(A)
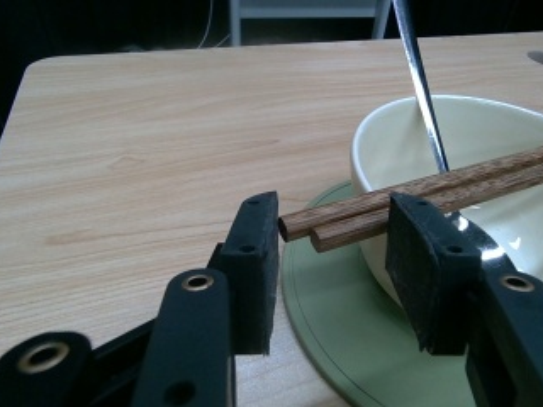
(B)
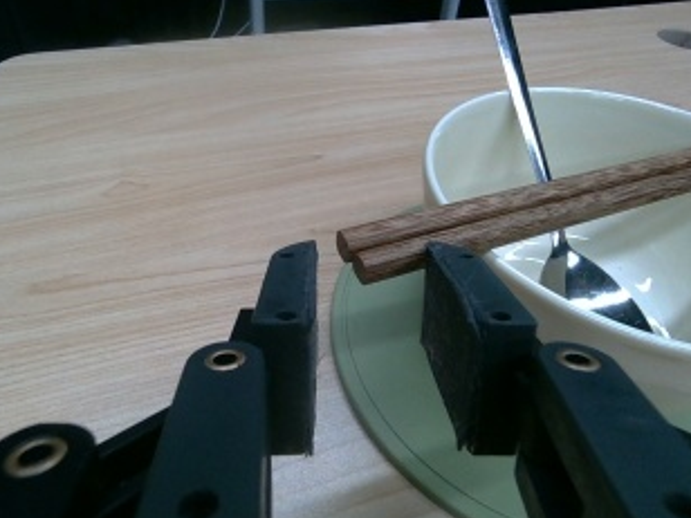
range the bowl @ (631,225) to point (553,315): 5.0 in
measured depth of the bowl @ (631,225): 7.7 in
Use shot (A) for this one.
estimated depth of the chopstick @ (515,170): 5.1 in
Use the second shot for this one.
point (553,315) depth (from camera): 3.7 in
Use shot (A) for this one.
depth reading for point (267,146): 10.3 in
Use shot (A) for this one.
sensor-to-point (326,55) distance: 15.2 in
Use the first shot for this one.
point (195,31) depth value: 65.7 in
